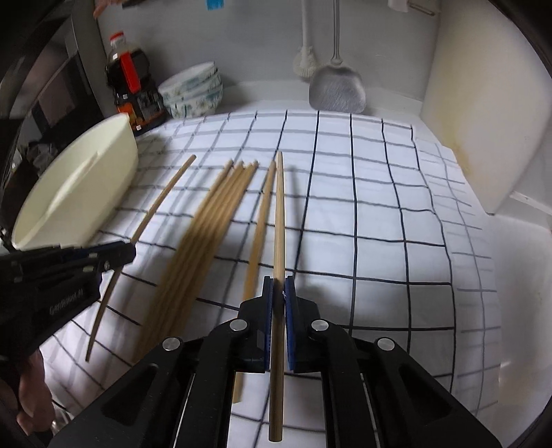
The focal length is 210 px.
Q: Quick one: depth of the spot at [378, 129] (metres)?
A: About 0.248 m from the camera.
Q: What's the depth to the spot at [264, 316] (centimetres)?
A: The spot at [264, 316] sits about 8.3 cm away.
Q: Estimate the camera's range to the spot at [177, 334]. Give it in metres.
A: Roughly 0.136 m.
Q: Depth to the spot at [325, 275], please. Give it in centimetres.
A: The camera is 15.8 cm from the spot at [325, 275].
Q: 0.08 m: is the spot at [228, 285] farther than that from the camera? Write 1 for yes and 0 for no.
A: 1
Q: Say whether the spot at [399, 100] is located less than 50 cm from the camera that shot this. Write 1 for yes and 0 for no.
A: 1
